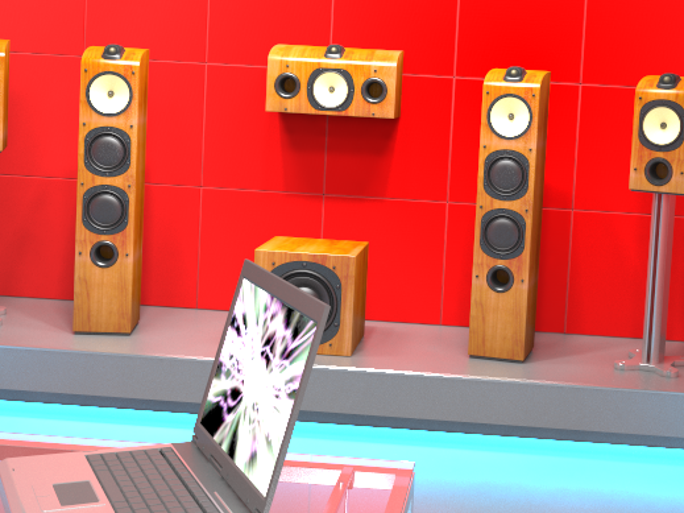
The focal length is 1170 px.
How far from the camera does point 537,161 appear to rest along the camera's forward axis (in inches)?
160

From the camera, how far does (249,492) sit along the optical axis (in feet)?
4.90

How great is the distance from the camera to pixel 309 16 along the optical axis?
4628 mm

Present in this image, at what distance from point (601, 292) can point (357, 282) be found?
1.06 metres

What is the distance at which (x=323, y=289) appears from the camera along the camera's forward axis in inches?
163

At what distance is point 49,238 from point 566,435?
225cm

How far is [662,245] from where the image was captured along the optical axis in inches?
159

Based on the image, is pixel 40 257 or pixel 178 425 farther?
pixel 40 257

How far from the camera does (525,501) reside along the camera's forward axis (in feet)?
11.6

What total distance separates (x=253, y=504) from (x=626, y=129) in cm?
336

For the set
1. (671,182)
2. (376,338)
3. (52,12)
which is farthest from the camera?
(52,12)

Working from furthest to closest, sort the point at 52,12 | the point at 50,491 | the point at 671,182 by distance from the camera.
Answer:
the point at 52,12 > the point at 671,182 > the point at 50,491

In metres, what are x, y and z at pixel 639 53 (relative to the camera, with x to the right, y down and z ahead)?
(1.16, -0.79, 4.45)

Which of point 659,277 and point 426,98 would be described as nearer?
point 659,277

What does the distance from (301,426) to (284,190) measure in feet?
3.37

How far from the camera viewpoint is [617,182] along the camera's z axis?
179 inches

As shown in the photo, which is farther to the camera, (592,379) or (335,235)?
(335,235)

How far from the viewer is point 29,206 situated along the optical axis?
4.92 m

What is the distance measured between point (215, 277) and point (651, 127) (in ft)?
6.18

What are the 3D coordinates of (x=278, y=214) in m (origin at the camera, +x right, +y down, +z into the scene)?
(-0.25, -0.17, 4.77)

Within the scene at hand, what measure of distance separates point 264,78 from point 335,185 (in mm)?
513

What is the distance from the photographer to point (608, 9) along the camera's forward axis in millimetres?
4444

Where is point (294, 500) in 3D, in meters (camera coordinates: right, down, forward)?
(-0.06, 0.32, 1.58)
